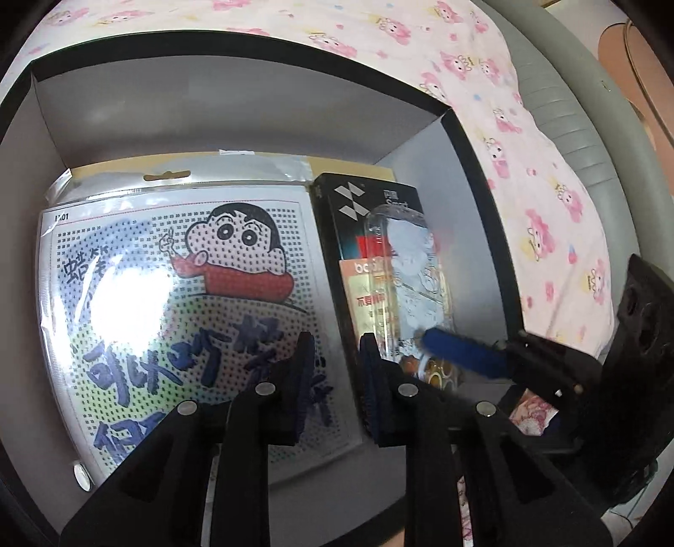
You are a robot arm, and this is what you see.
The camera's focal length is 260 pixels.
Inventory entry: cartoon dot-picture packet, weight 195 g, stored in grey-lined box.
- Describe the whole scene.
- A grey-lined box with a black rim holds a large clear packet showing a dotted cartoon picture, with a black box and smaller packets beside it. The box rests on white fabric with a pink character pattern, next to a grey-green padded seat. Black gripper parts reach in from the bottom and right.
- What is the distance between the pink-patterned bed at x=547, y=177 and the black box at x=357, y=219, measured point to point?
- 17.0 inches.
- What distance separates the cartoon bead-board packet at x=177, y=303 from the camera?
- 4.1 inches.
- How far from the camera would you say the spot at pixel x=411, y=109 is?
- 6.3 inches.
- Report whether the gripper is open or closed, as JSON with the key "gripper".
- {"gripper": "open"}
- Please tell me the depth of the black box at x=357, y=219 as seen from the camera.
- 6.3 inches.
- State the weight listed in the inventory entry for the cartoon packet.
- 195 g
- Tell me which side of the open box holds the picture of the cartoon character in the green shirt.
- The left side, but the shirt is red.
